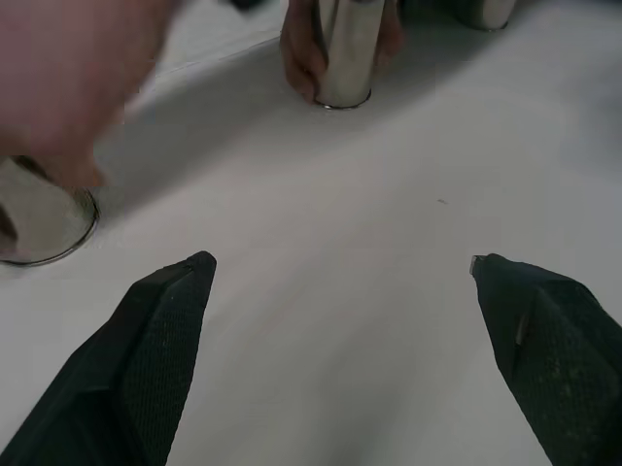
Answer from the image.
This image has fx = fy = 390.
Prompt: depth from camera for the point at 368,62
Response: Approximately 27.0 centimeters.

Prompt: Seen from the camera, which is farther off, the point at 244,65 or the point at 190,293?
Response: It would be the point at 244,65.

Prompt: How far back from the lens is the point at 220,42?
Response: Approximately 32.7 centimeters.

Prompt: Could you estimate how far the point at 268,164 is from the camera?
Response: Roughly 25.1 centimeters from the viewpoint.

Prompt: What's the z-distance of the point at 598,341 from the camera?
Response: It's about 6.1 centimeters away.

